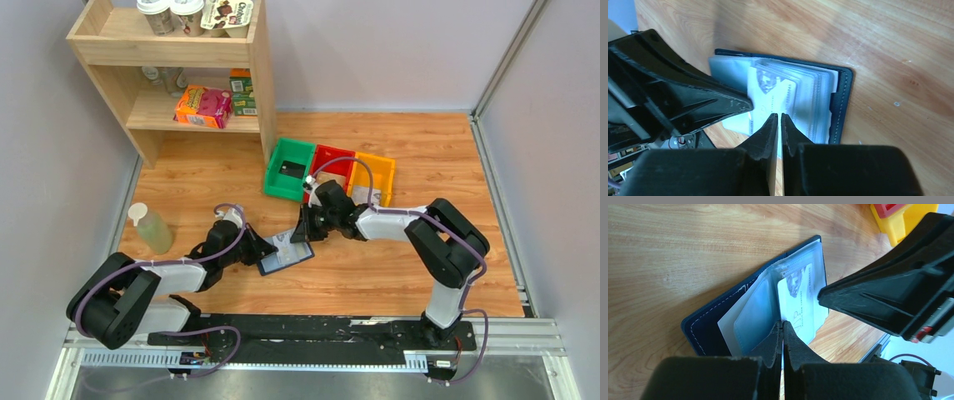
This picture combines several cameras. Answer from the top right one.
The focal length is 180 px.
> Estimate how far from the lens the holder located at (841, 102) is. Answer in millimeters. Tell me briefly.
About 131 mm.
> For alignment with the holder located at (841, 102), would you move the gripper left or right? Tell me briefly.
From what I can see, right.
